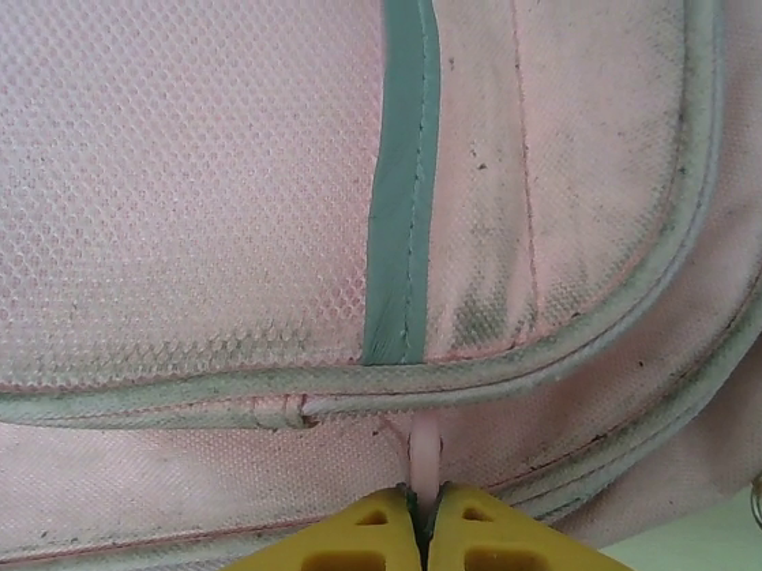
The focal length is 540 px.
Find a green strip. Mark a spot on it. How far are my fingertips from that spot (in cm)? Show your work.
Where the fingertips would meet: at (428, 517), depth ≈ 9.4 cm
Green strip: at (398, 228), depth ≈ 9.4 cm
Ahead = object depth − fingertip depth = 9.4 − 9.4 = 0.0 cm
Right of the fingertips ≈ -0.5 cm
Down from the fingertips ≈ -5.1 cm
Distance = √(ahead² + right² + down²) = √(0.0² + (-0.5)² + (-5.1)²) = 5.1 cm
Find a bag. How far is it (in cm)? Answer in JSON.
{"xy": [554, 232], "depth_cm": 10.0}
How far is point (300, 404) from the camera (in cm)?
9.0
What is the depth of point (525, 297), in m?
0.098
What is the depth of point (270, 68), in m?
0.094
